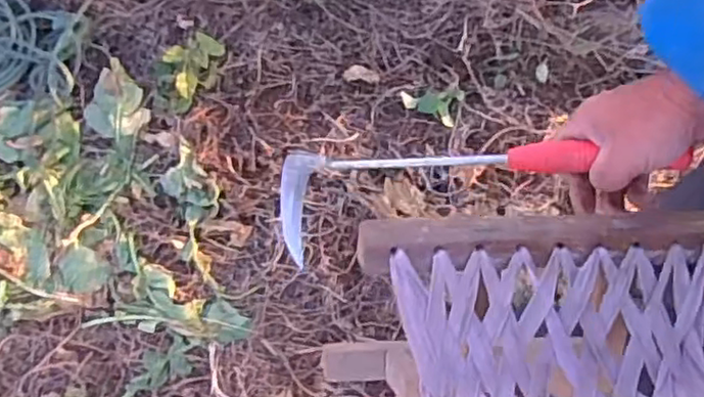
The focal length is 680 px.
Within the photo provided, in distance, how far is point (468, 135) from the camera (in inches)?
49.94

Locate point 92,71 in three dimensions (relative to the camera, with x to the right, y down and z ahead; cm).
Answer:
(-48.8, -23.9, 127.8)

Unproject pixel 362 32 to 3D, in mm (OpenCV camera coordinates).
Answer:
(19, -316, 1303)

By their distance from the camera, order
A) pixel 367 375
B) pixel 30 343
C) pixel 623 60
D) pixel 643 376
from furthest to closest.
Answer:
1. pixel 623 60
2. pixel 30 343
3. pixel 367 375
4. pixel 643 376

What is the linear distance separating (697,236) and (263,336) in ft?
2.72

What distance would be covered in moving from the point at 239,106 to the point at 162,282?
349 millimetres

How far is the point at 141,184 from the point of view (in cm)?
123.5

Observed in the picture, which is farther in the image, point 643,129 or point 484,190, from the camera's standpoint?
point 484,190

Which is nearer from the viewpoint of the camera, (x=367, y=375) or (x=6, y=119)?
(x=367, y=375)

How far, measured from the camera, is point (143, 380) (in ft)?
3.75

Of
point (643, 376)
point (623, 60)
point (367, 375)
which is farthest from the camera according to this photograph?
point (623, 60)

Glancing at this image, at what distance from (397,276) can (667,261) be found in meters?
0.20

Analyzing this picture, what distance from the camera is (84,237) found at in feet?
3.95

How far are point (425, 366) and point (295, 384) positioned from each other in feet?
2.46

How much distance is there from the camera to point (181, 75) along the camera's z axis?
1.20m

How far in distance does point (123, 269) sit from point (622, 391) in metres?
0.94

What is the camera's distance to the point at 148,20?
4.164 feet

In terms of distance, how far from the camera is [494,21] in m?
1.26

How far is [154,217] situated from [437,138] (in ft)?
1.76

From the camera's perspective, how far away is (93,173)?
123.1cm

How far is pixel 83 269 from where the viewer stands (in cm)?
119.5

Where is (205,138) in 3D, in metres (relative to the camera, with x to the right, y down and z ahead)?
(-0.265, -0.108, 1.235)
